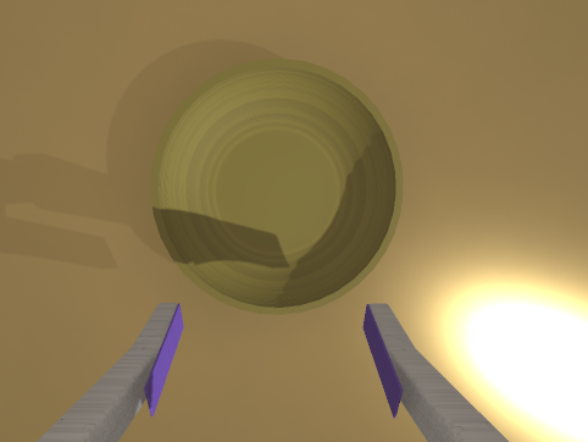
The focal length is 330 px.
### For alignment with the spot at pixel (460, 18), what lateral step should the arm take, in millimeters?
I'd say 80 millimeters to the right.

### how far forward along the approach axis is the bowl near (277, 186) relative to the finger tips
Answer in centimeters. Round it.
Something like 4 centimeters.

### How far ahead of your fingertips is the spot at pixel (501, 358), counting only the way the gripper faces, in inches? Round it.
1 inch ahead.

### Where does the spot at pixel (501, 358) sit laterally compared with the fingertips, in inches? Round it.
Should be 4 inches to the right.

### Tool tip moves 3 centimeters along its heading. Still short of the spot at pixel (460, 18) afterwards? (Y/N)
Y

